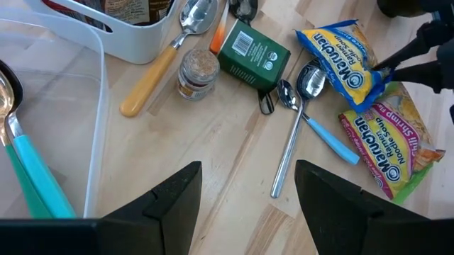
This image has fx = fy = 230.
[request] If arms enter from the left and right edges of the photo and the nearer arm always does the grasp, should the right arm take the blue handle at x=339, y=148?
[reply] yes
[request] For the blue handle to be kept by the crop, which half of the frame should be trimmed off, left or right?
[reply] left
